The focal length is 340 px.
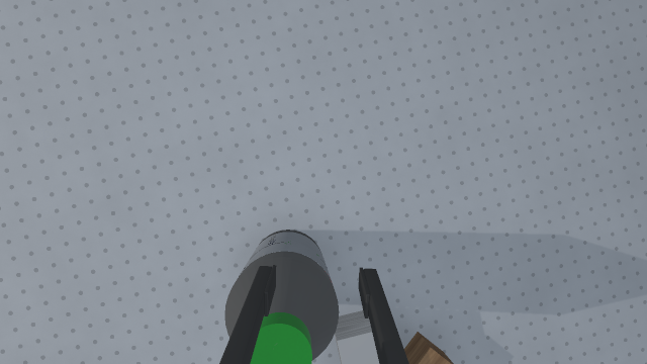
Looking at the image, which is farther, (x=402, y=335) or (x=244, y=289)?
(x=402, y=335)

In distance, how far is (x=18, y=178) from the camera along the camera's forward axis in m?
0.30

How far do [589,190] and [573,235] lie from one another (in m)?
0.05

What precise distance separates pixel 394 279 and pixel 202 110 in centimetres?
23.5

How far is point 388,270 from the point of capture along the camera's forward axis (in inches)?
12.70

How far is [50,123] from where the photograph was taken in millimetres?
300

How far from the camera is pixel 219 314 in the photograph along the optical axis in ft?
1.02

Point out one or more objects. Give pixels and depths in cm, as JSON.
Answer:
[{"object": "bottle", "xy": [290, 300], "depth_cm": 17.4}, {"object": "cube", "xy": [355, 340], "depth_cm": 27.4}]

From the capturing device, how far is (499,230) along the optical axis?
33.1 centimetres

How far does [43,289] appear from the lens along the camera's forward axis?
0.30m

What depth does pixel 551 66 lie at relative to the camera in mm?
335

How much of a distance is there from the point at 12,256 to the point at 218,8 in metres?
0.28

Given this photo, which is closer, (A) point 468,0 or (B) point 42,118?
(B) point 42,118

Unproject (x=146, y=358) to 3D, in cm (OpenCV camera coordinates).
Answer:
(-15.7, 15.6, 30.6)

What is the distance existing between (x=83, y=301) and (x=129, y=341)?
0.05 metres

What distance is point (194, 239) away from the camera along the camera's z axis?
30.9 centimetres

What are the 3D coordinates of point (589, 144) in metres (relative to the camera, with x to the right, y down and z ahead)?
(0.261, -0.037, 0.338)

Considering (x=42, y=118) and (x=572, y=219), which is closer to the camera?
(x=42, y=118)
